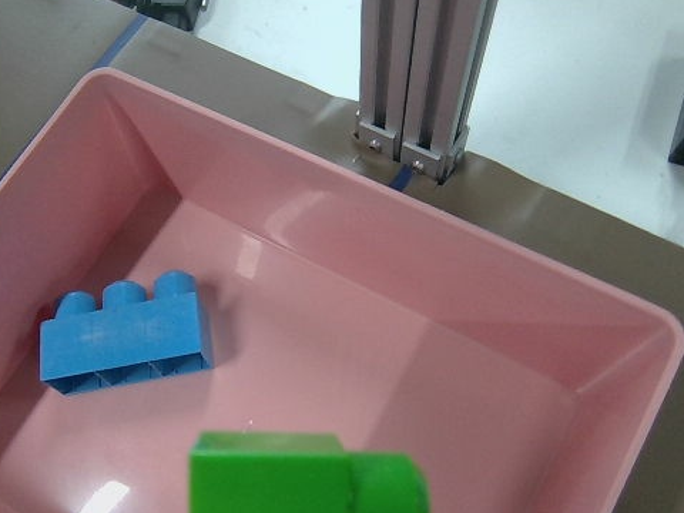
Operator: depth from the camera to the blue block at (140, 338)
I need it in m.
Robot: 0.37 m
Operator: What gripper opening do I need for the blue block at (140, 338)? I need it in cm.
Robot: 6 cm
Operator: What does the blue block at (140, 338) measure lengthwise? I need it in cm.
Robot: 10 cm
